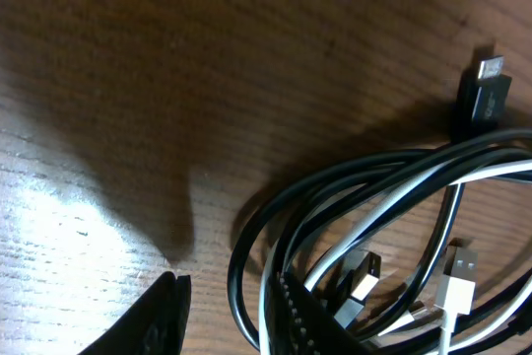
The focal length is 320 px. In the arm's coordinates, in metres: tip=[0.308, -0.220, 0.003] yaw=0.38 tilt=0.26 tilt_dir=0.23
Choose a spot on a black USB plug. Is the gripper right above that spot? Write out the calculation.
Black USB plug: pixel (485, 84)
Where the gripper would land: (214, 260)
Error right in the picture ≈ 0.077 m
Error up in the picture ≈ 0.056 m
Picture right, in the arm's axes = (cos(yaw), sin(yaw)) = (cos(0.38), sin(0.38)) = (0.929, 0.371)
Picture up, in the arm's axes = (-sin(yaw), cos(yaw)) = (-0.371, 0.929)
Move = error right × picture right + error up × picture up = 0.077 × (0.929, 0.371) + 0.056 × (-0.371, 0.929) = (0.051, 0.081) m
Goal = tip + move = (0.308, -0.220) + (0.051, 0.081) = (0.359, -0.139) m
Length of the move = √(0.051² + 0.081²) = 0.096 m
Lined up (within 0.02 m)? 0.096 ≥ 0.02, so no
